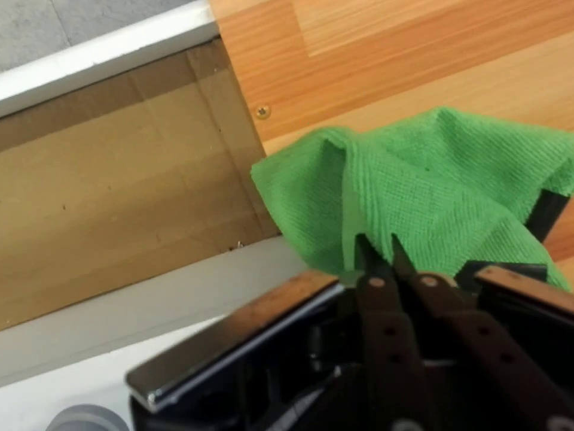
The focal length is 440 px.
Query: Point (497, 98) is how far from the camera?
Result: roughly 21.7 cm
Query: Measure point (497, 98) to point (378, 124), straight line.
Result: roughly 6.2 cm
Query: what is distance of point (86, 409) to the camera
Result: roughly 27.1 cm
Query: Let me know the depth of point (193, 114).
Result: roughly 30.5 cm
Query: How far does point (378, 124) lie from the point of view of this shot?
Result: roughly 22.1 cm
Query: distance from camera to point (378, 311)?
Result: roughly 10.5 cm
